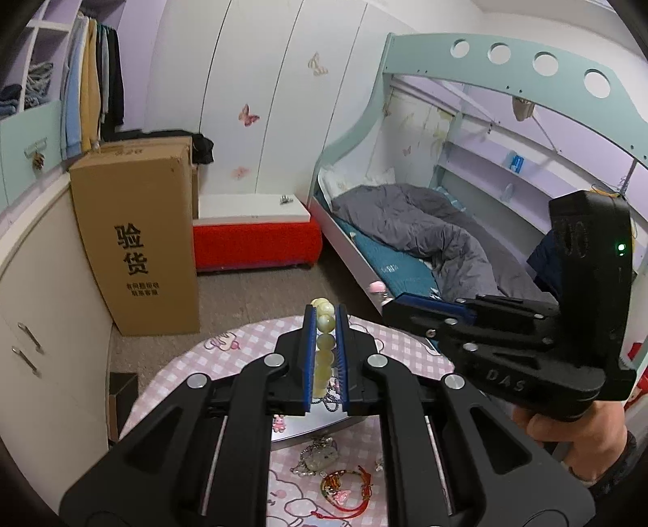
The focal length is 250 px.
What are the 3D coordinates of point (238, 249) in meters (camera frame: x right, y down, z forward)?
(-0.477, -0.002, 1.315)

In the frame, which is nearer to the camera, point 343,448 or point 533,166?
point 343,448

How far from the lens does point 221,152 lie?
4.246 ft

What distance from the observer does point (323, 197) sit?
61.78 inches

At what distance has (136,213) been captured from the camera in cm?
63.9

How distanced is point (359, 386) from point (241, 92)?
58.14 inches

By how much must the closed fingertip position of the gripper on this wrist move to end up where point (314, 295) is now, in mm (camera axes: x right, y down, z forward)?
(-71, 236, 1349)

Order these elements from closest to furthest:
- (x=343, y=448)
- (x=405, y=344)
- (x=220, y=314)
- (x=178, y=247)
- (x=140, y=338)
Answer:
(x=343, y=448)
(x=405, y=344)
(x=178, y=247)
(x=140, y=338)
(x=220, y=314)

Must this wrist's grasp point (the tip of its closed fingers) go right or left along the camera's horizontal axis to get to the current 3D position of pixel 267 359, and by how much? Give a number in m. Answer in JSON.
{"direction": "left", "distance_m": 0.020}

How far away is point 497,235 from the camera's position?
5.257 ft

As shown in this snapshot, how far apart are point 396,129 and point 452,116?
0.648 metres

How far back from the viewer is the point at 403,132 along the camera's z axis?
169.0 cm

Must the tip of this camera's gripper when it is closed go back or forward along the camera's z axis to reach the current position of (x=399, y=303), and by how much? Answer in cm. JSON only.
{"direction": "forward", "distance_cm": 2.2}

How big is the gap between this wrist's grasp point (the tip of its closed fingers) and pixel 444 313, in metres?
0.071

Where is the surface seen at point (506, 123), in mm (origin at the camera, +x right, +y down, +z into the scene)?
(1400, -982, 1384)

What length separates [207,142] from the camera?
1.058 metres

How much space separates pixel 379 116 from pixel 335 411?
5.699 feet

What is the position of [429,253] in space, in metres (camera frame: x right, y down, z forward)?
(0.527, 0.017, 1.208)

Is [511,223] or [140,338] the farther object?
[511,223]

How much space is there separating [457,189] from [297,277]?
1548 mm

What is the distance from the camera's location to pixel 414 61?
106.1 cm

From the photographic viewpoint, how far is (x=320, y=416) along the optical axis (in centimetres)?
27.2

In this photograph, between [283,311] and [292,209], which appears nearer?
[283,311]

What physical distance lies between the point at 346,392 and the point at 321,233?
1.448m

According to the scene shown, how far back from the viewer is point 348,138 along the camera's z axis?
154.8 cm

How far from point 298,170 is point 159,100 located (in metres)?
0.998

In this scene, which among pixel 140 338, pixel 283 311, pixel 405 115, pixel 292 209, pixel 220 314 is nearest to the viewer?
pixel 140 338
